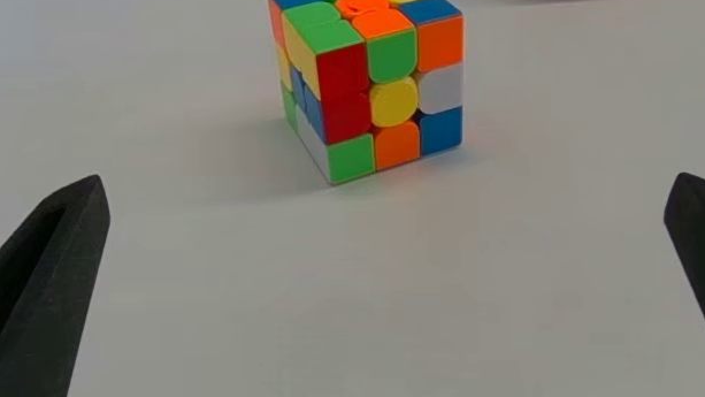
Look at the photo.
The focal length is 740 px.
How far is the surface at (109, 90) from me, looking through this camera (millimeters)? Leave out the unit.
357
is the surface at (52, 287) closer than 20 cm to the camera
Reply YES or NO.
YES.
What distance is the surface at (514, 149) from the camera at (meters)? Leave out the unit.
0.29
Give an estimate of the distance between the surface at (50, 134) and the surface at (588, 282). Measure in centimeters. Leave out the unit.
24
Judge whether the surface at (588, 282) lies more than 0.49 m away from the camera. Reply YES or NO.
NO.
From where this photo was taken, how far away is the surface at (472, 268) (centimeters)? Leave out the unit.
24
